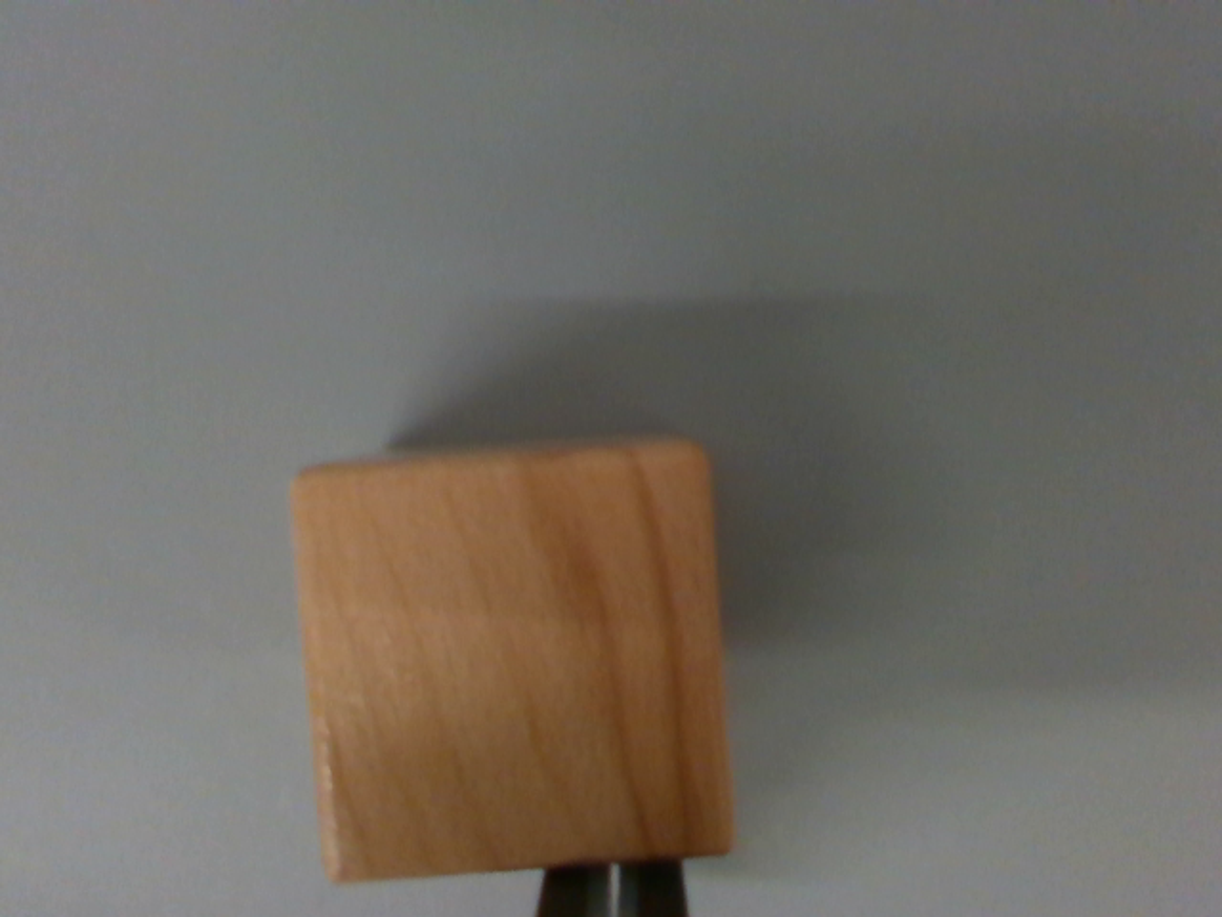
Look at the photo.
How much jaw opening does the cube require (centimetres)? A rough figure will do. Number only.
4
Estimate the camera's range to the cube. Answer in centimetres. A rough figure will do. Number only.
12
